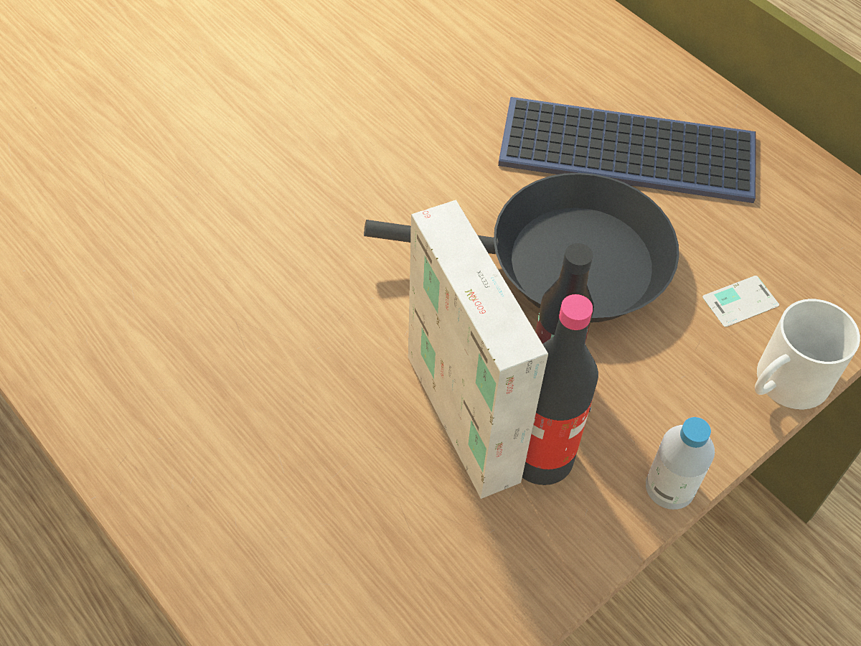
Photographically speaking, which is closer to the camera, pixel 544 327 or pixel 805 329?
pixel 544 327

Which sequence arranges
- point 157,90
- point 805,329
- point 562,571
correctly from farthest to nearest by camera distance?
point 157,90, point 805,329, point 562,571

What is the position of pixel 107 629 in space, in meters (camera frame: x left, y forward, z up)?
(0.592, 2.038, -0.563)

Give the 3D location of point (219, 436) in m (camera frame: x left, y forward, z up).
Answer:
(0.248, 1.308, -0.134)

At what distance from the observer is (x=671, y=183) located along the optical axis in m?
1.539

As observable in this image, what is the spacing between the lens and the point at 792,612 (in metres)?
2.095

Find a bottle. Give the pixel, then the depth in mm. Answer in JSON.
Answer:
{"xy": [562, 396], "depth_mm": 1127}

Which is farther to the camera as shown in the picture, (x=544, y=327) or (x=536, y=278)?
(x=536, y=278)

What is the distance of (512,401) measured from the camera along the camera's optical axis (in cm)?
110.8

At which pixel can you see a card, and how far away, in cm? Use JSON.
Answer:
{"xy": [740, 301], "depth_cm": 144.3}

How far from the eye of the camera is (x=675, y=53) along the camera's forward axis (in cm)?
171.1

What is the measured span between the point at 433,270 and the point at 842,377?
0.574 m

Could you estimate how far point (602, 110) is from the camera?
5.303ft

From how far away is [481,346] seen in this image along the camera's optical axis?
3.525ft

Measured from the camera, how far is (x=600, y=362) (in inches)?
54.46

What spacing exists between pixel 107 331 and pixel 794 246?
0.909 metres

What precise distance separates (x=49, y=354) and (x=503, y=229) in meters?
0.594

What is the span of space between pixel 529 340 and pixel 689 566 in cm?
123.4

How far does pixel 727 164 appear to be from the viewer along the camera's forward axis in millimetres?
1558
